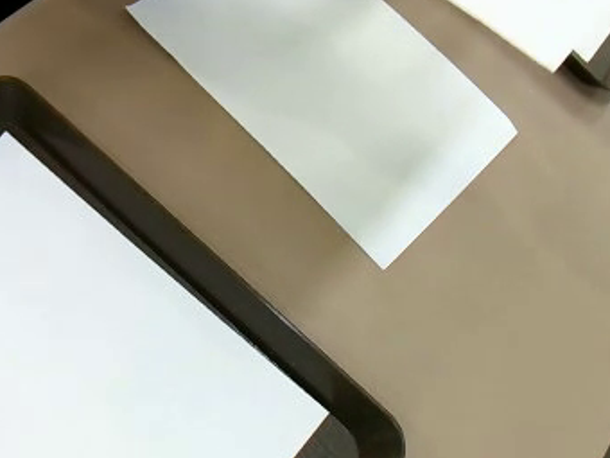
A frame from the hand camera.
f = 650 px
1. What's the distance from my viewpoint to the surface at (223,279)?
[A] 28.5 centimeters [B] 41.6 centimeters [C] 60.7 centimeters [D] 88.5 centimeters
[B]
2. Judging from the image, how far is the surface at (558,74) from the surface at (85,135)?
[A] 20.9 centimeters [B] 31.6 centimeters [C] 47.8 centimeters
[C]
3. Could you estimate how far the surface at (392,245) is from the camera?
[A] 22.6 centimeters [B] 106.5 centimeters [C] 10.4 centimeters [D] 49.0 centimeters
[D]
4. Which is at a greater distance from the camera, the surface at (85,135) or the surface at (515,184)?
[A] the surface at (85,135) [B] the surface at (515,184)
[B]
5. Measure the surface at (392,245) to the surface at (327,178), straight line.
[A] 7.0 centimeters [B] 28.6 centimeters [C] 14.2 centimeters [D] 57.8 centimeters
[A]
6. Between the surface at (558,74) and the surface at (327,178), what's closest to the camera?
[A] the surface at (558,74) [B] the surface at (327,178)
[B]
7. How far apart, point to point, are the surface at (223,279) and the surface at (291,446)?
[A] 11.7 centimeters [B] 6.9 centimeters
[A]
